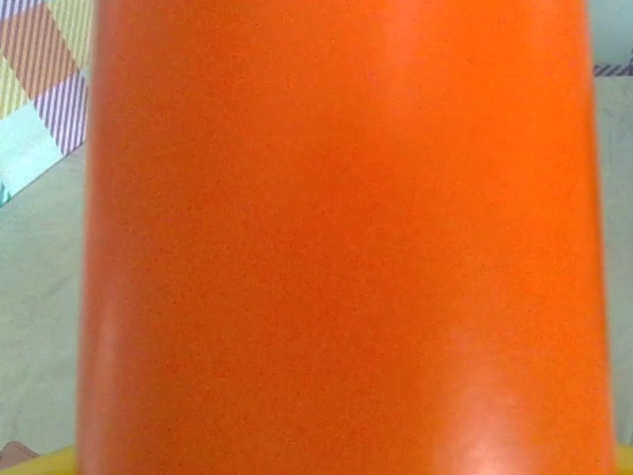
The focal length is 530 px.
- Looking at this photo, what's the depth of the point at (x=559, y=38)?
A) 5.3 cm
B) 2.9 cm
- A
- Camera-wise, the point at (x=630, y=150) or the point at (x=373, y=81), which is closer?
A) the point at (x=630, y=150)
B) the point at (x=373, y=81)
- B
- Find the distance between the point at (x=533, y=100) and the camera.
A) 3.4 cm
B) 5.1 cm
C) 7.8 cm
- B
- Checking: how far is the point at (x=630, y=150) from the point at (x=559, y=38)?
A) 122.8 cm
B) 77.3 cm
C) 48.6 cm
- C
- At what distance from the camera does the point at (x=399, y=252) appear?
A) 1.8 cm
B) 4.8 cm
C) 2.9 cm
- B
